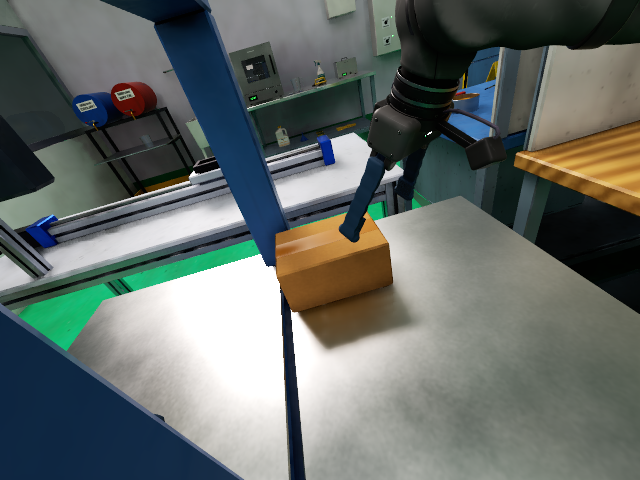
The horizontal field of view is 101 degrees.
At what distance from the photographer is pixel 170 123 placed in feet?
12.653

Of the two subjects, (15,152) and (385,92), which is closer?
(15,152)

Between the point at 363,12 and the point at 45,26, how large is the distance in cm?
388.8

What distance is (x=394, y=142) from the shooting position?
0.274 metres

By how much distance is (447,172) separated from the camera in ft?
3.776

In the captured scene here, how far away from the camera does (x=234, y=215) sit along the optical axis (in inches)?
32.55

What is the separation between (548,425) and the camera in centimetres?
28.7

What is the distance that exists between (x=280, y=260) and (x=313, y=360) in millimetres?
176

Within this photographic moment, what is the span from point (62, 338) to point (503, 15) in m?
2.681

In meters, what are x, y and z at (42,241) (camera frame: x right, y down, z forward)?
(-1.023, 0.006, 0.971)

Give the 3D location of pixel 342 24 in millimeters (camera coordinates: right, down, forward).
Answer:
(304, -2908, 3552)

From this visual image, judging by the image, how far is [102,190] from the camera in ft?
11.631

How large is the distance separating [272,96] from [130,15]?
6.250ft

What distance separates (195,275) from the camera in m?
0.681

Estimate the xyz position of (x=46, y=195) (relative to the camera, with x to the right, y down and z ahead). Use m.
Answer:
(-2.870, -0.467, 2.763)

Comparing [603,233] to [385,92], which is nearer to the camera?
[603,233]

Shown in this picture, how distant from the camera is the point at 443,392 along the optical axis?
336 millimetres

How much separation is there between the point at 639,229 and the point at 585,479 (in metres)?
1.502

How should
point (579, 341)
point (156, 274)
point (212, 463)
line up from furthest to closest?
point (156, 274) → point (579, 341) → point (212, 463)

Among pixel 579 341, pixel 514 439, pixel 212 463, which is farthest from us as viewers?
pixel 579 341

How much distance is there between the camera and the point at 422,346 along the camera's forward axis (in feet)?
1.281

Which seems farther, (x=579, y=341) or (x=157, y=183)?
(x=157, y=183)

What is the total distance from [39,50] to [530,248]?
17.099ft
